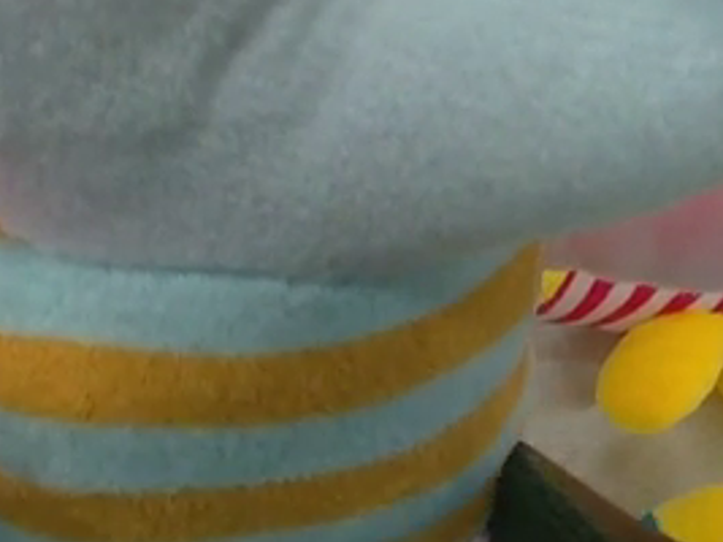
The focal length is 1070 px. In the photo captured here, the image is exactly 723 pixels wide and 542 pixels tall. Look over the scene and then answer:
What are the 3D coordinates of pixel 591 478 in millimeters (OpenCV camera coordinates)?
(72, 65, 338)

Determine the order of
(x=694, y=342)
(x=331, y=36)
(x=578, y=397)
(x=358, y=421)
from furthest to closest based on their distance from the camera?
1. (x=578, y=397)
2. (x=694, y=342)
3. (x=358, y=421)
4. (x=331, y=36)

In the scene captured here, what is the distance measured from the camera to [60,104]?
0.074 m

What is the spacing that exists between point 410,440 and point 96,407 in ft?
0.104

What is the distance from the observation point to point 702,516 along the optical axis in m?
0.263

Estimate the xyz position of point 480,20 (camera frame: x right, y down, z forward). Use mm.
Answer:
(8, -17, 75)

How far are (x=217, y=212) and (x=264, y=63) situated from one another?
1.3 cm

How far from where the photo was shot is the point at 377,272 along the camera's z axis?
0.090 m

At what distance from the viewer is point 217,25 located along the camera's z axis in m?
0.073

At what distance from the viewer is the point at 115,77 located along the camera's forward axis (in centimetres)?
7.3

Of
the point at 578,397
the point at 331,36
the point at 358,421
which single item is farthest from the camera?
the point at 578,397

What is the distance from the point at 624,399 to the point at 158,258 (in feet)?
0.744

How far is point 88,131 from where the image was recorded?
0.076m

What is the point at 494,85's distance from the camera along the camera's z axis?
0.077 metres

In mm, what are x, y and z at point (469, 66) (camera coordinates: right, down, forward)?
(7, -14, 76)

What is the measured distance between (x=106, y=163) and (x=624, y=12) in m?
0.038

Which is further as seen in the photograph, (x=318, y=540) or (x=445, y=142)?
(x=318, y=540)

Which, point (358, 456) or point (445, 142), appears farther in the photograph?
point (358, 456)

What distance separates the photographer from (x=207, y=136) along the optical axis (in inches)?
3.07

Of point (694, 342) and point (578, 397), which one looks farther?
point (578, 397)

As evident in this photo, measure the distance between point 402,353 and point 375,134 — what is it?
0.027 meters

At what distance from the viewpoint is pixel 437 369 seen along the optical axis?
10.3 cm
